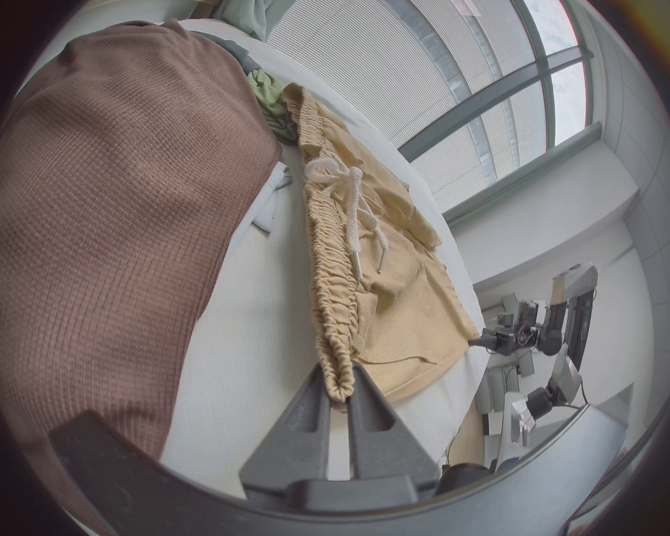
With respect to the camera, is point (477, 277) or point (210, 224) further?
point (477, 277)

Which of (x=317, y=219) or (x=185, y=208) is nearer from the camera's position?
(x=185, y=208)

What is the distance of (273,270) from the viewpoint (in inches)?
4.83

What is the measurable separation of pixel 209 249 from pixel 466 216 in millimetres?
2316

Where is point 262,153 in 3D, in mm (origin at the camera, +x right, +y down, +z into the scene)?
(-59, -94, 126)

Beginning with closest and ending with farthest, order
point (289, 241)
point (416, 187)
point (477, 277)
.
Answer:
1. point (289, 241)
2. point (416, 187)
3. point (477, 277)

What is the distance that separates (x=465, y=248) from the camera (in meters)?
1.74

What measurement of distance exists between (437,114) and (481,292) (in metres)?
2.12

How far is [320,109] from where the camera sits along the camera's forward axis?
18.2 cm

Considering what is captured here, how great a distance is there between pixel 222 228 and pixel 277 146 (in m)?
0.13

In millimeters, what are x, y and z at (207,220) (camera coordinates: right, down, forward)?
(-62, -24, 75)

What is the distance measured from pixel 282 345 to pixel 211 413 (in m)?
0.06

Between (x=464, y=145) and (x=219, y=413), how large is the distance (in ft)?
6.33

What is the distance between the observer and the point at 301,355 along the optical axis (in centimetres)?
11.0

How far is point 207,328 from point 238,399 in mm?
40

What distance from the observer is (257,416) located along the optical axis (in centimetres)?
7.5

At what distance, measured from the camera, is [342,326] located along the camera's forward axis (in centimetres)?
8.2

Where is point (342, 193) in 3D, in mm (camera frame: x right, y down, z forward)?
(5, -56, 127)

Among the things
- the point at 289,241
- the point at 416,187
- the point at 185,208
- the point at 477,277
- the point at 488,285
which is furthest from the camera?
the point at 488,285

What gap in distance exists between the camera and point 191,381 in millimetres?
62

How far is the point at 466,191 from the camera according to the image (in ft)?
5.20

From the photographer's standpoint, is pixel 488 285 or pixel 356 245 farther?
pixel 488 285

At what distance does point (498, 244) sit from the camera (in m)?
1.49
